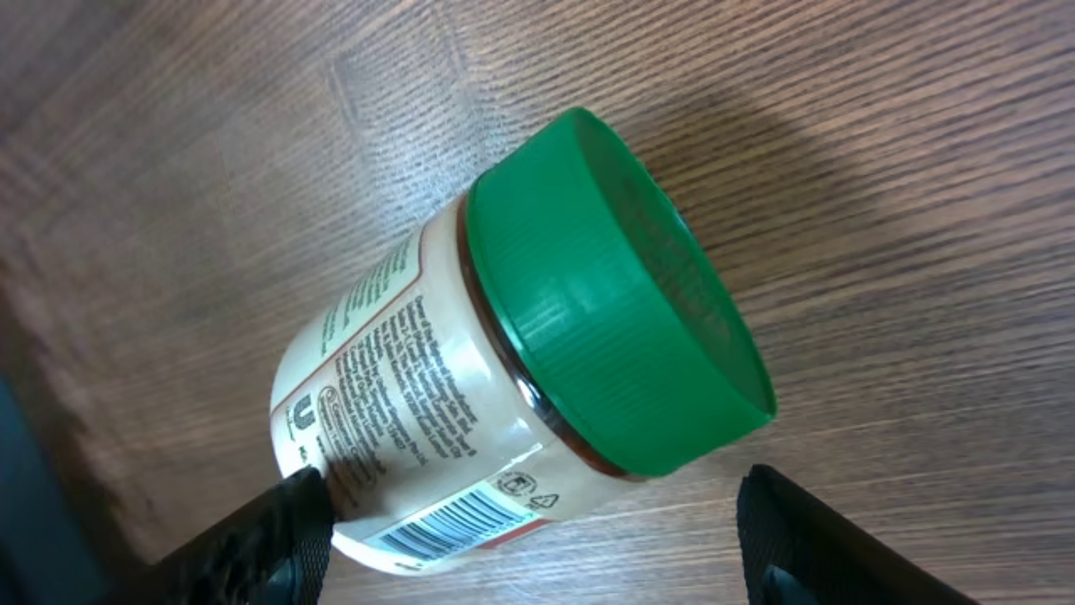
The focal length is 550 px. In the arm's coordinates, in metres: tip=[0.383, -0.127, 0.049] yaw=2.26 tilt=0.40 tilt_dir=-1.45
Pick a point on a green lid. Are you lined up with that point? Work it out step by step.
Green lid: pixel (607, 294)
Going straight down, the gripper lands at: (533, 497)
Offset right in the image ≈ 0.013 m
Offset up in the image ≈ 0.040 m
Image right, in the arm's axes = (cos(yaw), sin(yaw)) = (cos(2.26), sin(2.26)) = (-0.636, 0.772)
Image up, in the arm's axes = (-sin(yaw), cos(yaw)) = (-0.772, -0.636)
Move = offset right × image right + offset up × image up = 0.013 × (-0.636, 0.772) + 0.040 × (-0.772, -0.636) = (-0.039, -0.015) m
Target = tip + move = (0.383, -0.127) + (-0.039, -0.015) = (0.344, -0.142) m
Length of the move = √((-0.039)² + (-0.015)²) = 0.042 m
Lined up (within 0.02 m)? 0.042 ≥ 0.02, so no
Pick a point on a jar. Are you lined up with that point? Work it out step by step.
Jar: pixel (528, 367)
Going straight down, the gripper lands at: (533, 497)
Offset right in the image ≈ 0.003 m
Offset up in the image ≈ 0.029 m
Image right, in the arm's axes = (cos(yaw), sin(yaw)) = (cos(2.26), sin(2.26)) = (-0.636, 0.772)
Image up, in the arm's axes = (-sin(yaw), cos(yaw)) = (-0.772, -0.636)
Move = offset right × image right + offset up × image up = 0.003 × (-0.636, 0.772) + 0.029 × (-0.772, -0.636) = (-0.024, -0.016) m
Target = tip + move = (0.383, -0.127) + (-0.024, -0.016) = (0.359, -0.143) m
Length of the move = √((-0.024)² + (-0.016)²) = 0.029 m
Lined up (within 0.02 m)? 0.029 ≥ 0.02, so no
